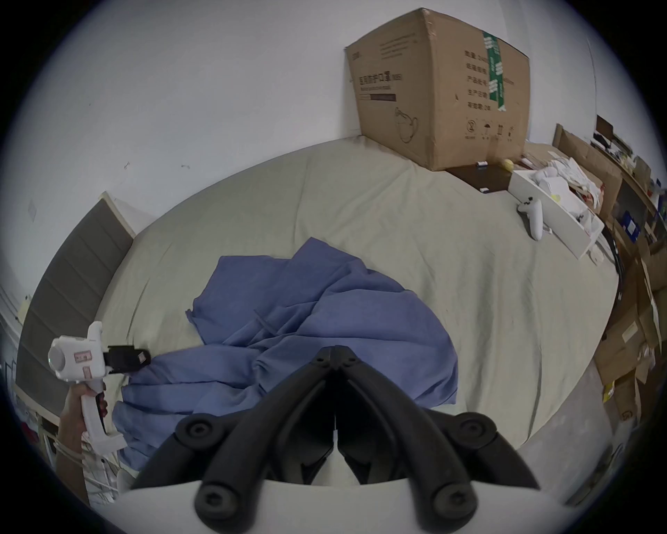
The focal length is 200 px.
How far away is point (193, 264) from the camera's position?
0.406 meters

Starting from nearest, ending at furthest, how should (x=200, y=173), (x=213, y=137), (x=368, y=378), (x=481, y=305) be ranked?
(x=368, y=378), (x=481, y=305), (x=213, y=137), (x=200, y=173)

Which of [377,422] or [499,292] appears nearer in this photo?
[377,422]

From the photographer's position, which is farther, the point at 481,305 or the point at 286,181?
the point at 286,181

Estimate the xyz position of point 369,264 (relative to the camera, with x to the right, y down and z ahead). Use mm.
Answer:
(56, -5, 303)

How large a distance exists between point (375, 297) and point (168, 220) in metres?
0.997

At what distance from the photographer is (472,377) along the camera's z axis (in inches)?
6.62

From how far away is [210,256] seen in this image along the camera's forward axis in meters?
0.410

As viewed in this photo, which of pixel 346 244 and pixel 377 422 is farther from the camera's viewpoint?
pixel 346 244

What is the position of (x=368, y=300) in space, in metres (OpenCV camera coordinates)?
(0.042, 0.039, 0.234)

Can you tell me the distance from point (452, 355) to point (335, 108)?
1067 mm

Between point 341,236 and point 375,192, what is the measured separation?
17.3cm

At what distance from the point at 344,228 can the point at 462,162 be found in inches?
18.83

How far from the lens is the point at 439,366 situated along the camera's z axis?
173 millimetres

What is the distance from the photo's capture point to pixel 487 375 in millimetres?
162

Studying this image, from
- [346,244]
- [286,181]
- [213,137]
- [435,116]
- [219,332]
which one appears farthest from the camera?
[213,137]

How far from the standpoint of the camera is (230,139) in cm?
73.9

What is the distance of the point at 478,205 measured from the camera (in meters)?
0.352

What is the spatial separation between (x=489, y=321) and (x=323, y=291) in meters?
0.234

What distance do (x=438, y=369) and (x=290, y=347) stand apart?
0.163 meters

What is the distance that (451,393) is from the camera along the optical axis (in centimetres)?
15.8

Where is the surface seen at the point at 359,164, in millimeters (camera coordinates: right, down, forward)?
(83, -332, 578)

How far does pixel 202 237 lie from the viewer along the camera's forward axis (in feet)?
1.591
